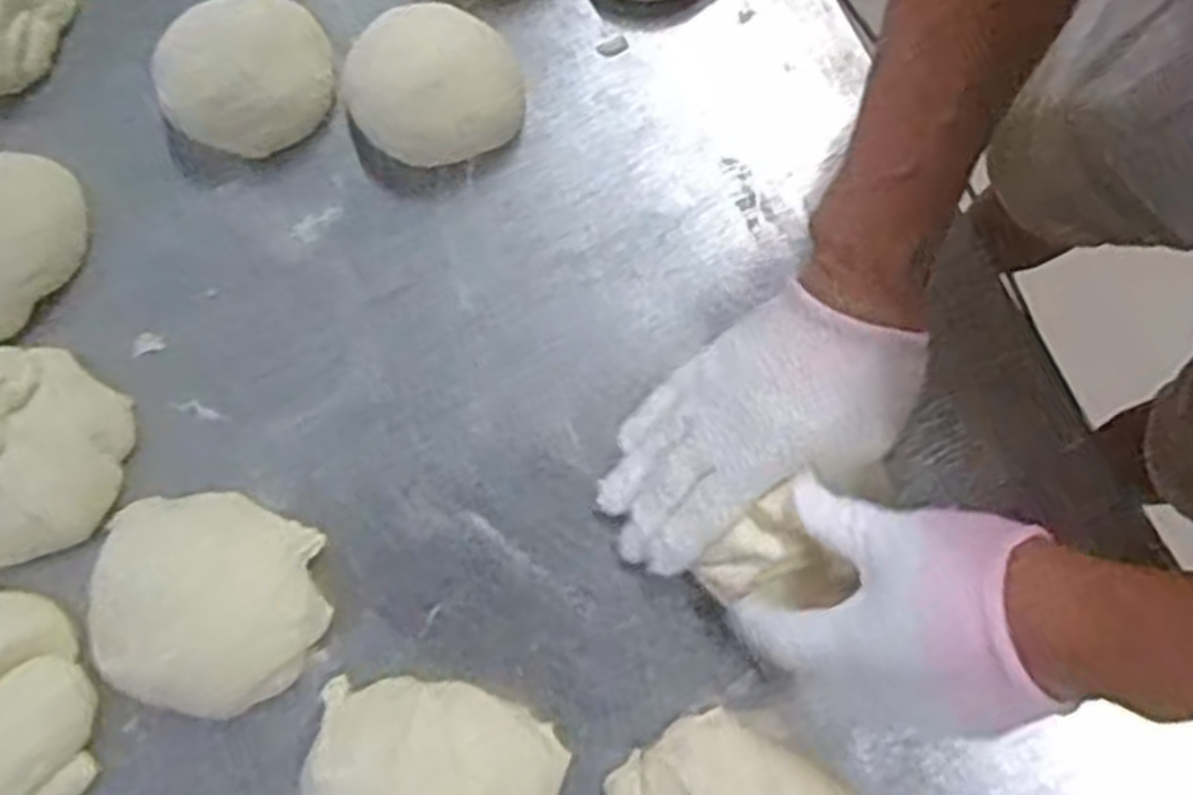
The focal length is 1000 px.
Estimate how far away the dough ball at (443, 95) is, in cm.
55.6
